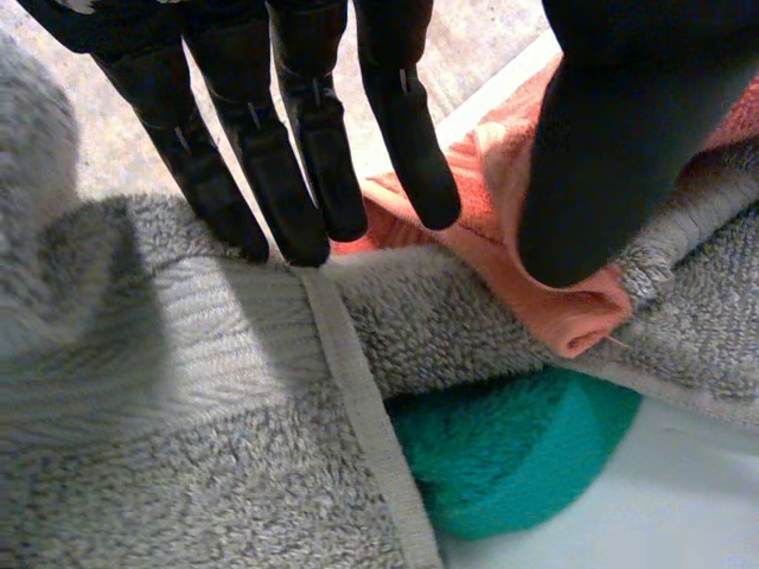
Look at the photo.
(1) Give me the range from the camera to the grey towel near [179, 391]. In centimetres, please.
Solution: Depth: 10.1 centimetres.
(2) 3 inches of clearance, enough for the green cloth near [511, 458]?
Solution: yep
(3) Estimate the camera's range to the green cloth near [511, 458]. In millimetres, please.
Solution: Roughly 108 millimetres.
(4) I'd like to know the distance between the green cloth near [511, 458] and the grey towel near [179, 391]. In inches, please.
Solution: My estimate is 3.0 inches.
